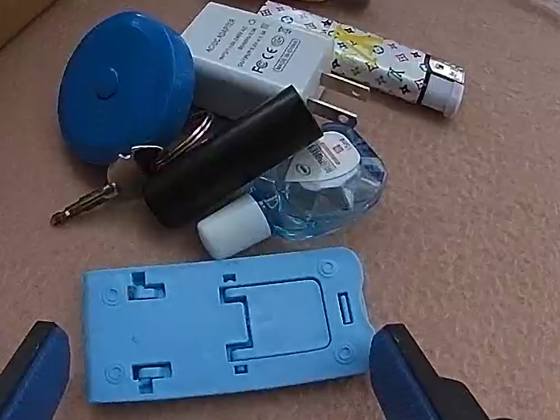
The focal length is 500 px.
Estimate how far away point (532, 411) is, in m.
0.11
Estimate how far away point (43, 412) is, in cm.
9.4
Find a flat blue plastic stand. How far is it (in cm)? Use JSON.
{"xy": [228, 332], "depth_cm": 12.4}
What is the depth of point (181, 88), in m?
0.14
